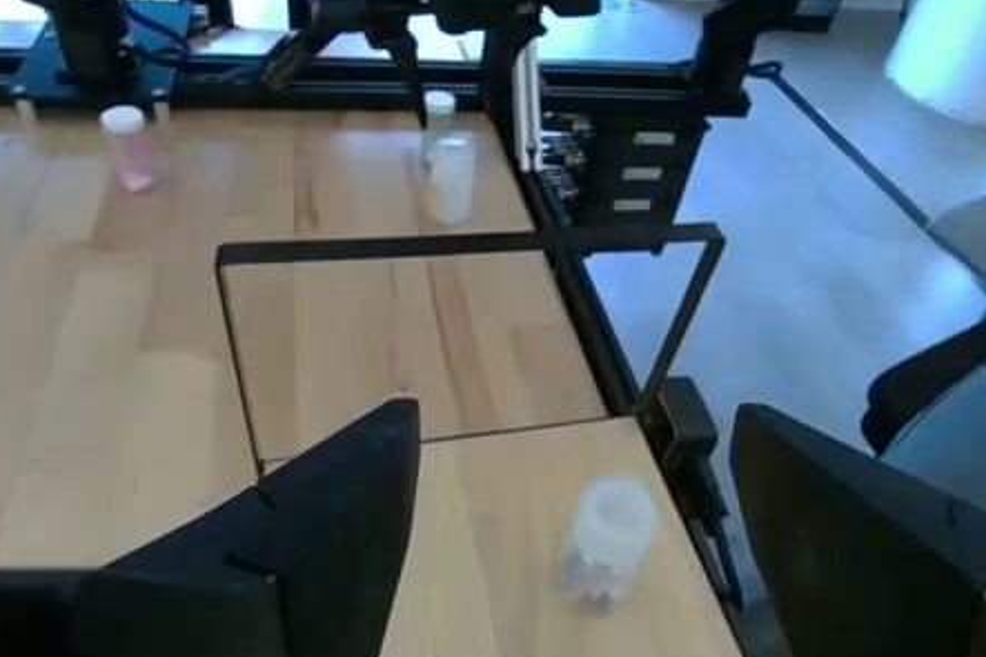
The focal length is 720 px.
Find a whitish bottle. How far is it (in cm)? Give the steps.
Position in the image: (608, 537)
Edge pixels: (570, 529), (647, 551)
Size in the image = √((647 − 570)² + (551 − 529)²) = 80 px
Physical size ≈ 3.2 cm
Depth = focal length × physical size ÷ size in the image = 720 × 3.2 ÷ 80 = 28.8 cm
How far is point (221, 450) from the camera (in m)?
0.405
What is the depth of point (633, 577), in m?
0.333
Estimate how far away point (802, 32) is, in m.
3.137
